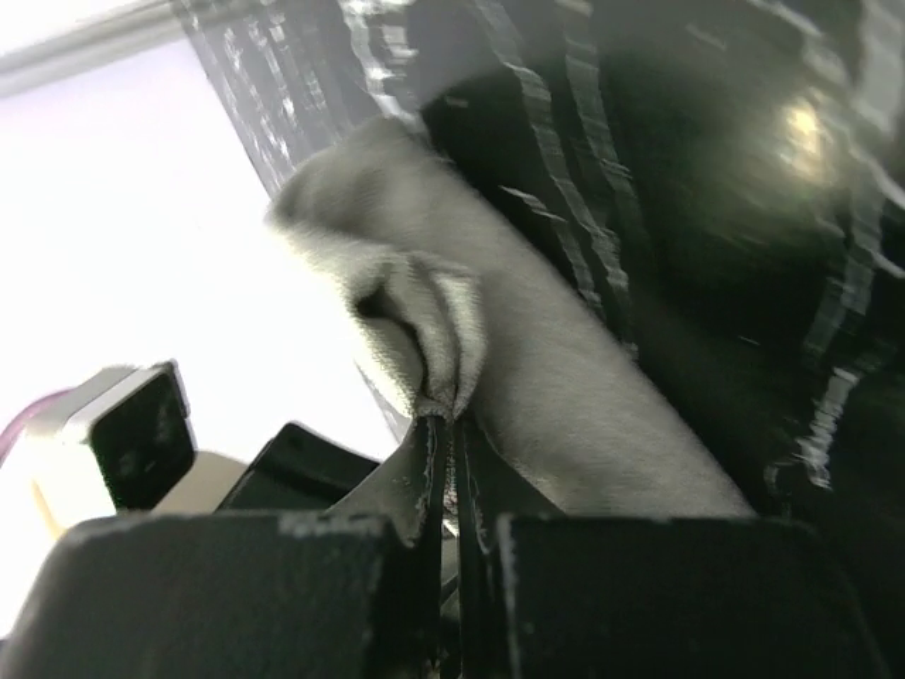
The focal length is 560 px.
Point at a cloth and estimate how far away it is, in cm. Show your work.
Position in the image: (463, 318)
Edges: (442, 414), (575, 296)
Size in the image = √((575 - 442)² + (414 - 296)²) = 178 px
True size ≈ 4.2 cm
Depth = focal length · true size / size in the image = 560 · 4.2 / 178 = 13.2 cm
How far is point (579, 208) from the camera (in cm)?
11.8
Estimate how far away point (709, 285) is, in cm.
9.6
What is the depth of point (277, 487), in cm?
18.8
